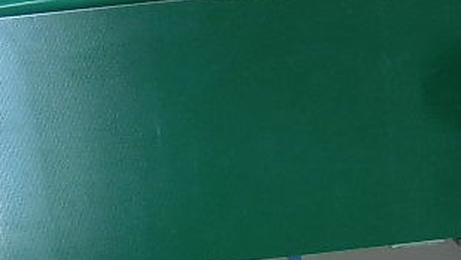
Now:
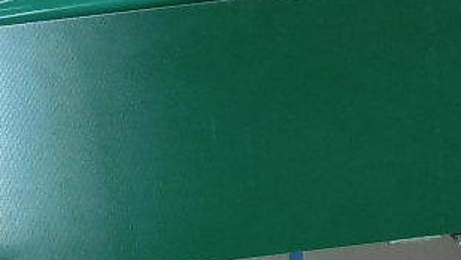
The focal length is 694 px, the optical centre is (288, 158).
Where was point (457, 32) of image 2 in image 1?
out of view
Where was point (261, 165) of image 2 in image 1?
[262, 166]
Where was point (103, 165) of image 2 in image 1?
[98, 164]
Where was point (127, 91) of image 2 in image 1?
[124, 88]
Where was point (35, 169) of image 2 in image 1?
[27, 168]
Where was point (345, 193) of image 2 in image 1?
[348, 196]
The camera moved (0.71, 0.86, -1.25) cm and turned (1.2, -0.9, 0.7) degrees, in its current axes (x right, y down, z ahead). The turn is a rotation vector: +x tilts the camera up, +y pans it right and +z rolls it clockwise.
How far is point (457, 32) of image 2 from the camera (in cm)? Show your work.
Same point in image 1: out of view, so can't triangulate
Estimated depth ≈ 38.9 cm
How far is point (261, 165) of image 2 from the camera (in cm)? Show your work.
Same point in image 1: (262, 166)
Lens distortion: small
With the camera's turn undone = (262, 166) rotated by (-1.2, 0.9, -0.7) degrees = (273, 181)
Parallax in y = 181 - 165 = 16 px
Pixels from centre = 181 - 158 = 23 px
Depth = (focal length * move down - pixels from centre * move ahead) / parallax = (694 * 0.86 - 23 * (-1.25)) / 16 = (596.84 - (-28.75)) / 16 = 625.59 / 16 = 39.1 cm
